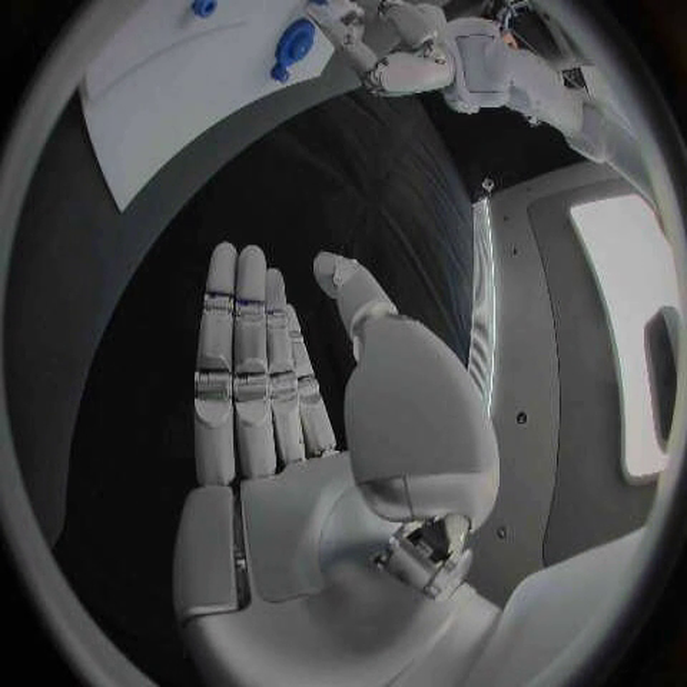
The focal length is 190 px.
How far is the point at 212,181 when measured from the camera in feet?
0.791
